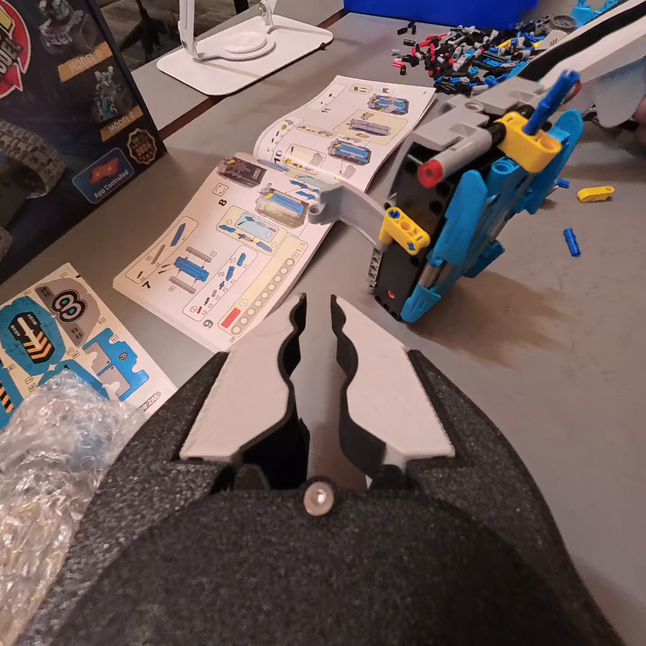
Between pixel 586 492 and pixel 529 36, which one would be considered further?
pixel 529 36

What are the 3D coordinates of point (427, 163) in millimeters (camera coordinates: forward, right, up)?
(88, 34, 52)

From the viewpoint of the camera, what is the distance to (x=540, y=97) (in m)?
0.098

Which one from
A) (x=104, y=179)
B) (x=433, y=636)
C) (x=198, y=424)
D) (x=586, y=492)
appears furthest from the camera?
(x=104, y=179)

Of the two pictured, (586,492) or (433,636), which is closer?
(433,636)

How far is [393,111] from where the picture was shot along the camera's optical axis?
0.982 feet

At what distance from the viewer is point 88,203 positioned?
0.249 meters

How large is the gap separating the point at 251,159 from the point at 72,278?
7.14 inches

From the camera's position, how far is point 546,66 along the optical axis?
219mm

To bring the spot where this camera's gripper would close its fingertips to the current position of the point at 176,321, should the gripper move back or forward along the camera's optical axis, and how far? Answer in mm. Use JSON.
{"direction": "forward", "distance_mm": 42}

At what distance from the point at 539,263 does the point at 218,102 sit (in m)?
0.395

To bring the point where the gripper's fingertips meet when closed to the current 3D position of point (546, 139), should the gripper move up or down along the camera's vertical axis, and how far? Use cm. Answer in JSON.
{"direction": "up", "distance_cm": 4.7}

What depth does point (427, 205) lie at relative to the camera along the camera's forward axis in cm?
10.9

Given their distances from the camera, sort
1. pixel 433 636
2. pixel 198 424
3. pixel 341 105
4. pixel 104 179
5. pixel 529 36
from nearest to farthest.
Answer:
pixel 433 636 < pixel 198 424 < pixel 104 179 < pixel 341 105 < pixel 529 36

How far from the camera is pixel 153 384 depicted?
0.575 ft

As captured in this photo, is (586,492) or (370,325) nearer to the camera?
(370,325)

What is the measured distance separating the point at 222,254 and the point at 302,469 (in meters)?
0.167

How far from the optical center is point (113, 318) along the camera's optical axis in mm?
200

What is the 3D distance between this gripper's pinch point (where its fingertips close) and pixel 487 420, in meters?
0.100

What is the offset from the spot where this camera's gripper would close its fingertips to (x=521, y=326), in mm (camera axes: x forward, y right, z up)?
(27, 131, -17)

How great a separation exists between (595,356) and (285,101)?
39.5cm

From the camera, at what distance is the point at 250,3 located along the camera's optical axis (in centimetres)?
222.5

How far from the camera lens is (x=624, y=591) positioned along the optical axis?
0.392 ft

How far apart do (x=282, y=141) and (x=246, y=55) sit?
0.228m

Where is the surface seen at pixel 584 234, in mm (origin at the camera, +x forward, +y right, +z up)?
(211, 204, 69)

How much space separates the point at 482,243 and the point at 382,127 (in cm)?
22.0

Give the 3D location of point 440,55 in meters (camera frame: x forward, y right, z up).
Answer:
(0.348, 0.151, 0.344)
